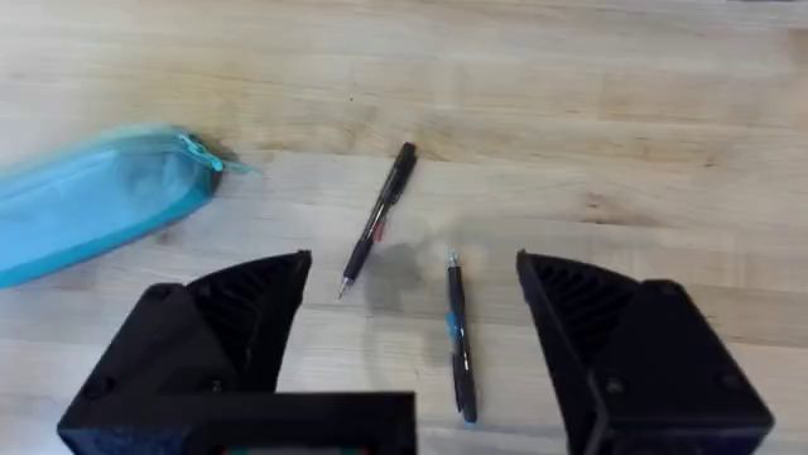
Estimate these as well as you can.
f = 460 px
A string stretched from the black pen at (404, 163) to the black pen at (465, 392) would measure 19.7 centimeters.
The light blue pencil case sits 33.6 centimeters from the camera.
